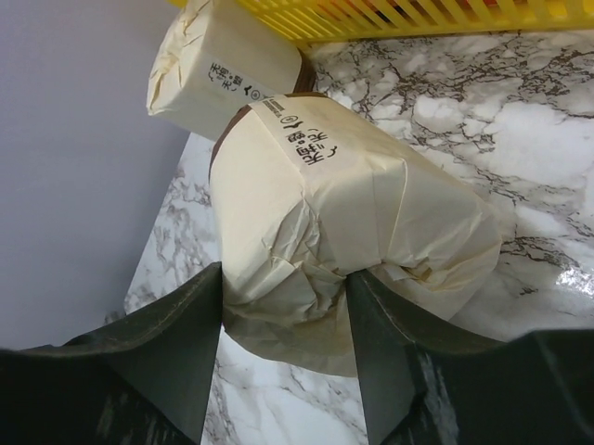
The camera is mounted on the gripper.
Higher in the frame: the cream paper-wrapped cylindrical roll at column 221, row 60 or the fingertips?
The cream paper-wrapped cylindrical roll at column 221, row 60.
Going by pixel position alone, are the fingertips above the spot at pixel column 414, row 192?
No.
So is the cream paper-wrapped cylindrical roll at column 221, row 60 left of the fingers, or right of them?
Left.
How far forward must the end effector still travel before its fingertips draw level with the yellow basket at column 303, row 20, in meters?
0.24 m.
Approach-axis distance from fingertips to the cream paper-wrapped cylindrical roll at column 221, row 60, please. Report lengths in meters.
0.20 m.
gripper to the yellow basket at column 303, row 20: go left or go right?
Right.
